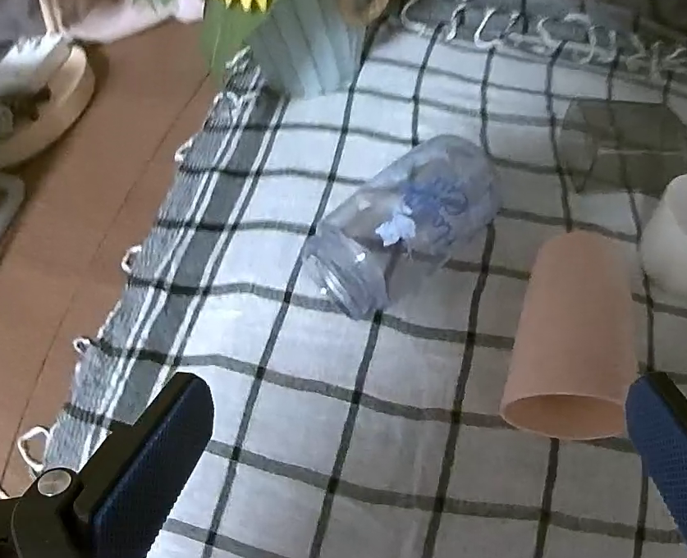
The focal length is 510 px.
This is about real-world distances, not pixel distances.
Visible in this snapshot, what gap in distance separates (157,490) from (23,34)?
0.743 m

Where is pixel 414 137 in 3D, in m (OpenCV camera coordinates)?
(0.057, -0.115, 0.396)

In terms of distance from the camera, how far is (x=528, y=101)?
40.7 cm

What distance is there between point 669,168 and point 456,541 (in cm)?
30.0

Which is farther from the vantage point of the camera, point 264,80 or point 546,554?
point 264,80

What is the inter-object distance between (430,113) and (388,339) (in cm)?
20.7

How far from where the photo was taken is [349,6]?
0.344 metres

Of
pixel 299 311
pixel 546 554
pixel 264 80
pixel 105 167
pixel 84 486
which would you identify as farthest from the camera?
pixel 264 80

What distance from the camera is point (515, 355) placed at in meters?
0.253

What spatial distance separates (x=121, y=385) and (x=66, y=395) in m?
0.051

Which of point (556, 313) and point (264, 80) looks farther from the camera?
point (264, 80)

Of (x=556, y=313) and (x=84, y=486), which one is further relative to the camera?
(x=556, y=313)

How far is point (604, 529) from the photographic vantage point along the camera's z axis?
23.2cm

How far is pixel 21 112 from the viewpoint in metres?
0.426

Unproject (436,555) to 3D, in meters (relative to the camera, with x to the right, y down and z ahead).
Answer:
(0.044, 0.151, 0.241)

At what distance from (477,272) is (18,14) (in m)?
0.720

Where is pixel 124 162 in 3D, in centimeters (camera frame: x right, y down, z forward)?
(-20.3, -10.1, 42.2)

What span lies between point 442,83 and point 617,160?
7.14 inches

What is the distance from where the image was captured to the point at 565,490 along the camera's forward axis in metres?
0.248

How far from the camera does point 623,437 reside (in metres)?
0.257

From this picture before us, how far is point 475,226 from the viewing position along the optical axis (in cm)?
29.8

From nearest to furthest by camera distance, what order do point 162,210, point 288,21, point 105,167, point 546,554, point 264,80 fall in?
point 546,554, point 288,21, point 162,210, point 105,167, point 264,80

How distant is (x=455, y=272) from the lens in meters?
0.328
